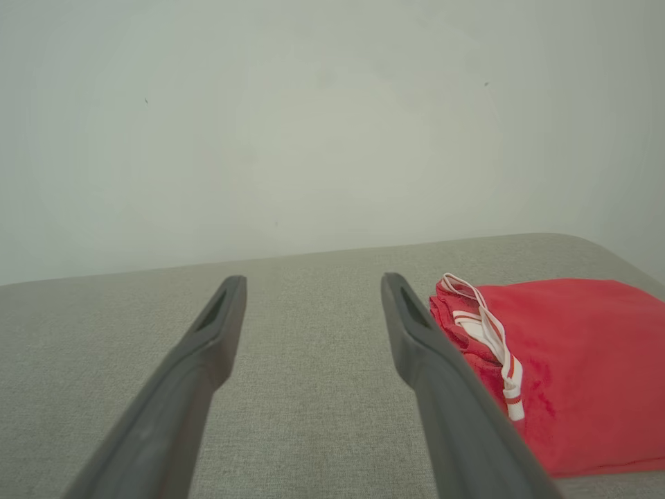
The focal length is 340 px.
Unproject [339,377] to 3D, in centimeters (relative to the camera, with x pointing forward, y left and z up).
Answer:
(27.0, -0.5, -10.5)

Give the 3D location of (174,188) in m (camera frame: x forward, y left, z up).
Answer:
(0.648, 0.304, 0.118)

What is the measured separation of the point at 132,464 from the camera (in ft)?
0.173

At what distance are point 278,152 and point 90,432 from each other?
0.498 meters

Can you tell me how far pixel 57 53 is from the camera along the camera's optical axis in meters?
0.565

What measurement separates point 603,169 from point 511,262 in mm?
356

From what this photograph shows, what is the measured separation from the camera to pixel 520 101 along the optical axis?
1.871 ft

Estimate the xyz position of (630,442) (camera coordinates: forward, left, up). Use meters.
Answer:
(0.185, -0.177, -0.114)

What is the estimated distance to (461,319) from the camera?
0.293 metres

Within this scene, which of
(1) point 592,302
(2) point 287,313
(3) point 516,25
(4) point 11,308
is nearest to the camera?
(1) point 592,302

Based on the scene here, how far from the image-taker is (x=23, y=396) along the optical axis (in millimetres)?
280

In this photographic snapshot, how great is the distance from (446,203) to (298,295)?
0.384m

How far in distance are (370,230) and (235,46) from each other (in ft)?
1.263

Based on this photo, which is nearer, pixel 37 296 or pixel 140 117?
pixel 37 296

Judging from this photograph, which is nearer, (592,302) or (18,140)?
(592,302)

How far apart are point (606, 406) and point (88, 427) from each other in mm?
373

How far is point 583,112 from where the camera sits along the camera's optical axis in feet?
1.877

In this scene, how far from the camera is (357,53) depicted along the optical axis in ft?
1.816

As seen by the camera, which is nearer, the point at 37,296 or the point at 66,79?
the point at 37,296

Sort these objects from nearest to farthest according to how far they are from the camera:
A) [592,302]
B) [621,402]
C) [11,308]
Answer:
[621,402] → [592,302] → [11,308]

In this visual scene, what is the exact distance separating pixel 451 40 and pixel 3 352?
0.728 metres

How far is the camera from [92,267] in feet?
2.369

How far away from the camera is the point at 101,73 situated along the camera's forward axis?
0.576 m
